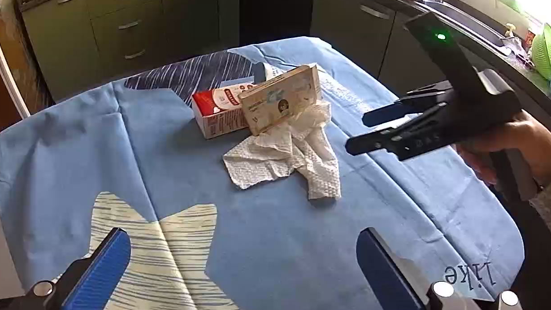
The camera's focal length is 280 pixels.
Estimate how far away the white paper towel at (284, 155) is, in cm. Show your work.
Physical size ≈ 13.0 cm
Opposite edges: (224, 163), (332, 149)
Size in the image = √((332 − 224)² + (163 − 149)²) = 109 px
Depth = focal length × physical size / size in the image = 280 × 13.0 / 109 = 33.4 cm
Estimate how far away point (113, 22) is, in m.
1.41
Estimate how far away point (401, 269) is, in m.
0.08
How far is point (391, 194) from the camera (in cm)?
29.1
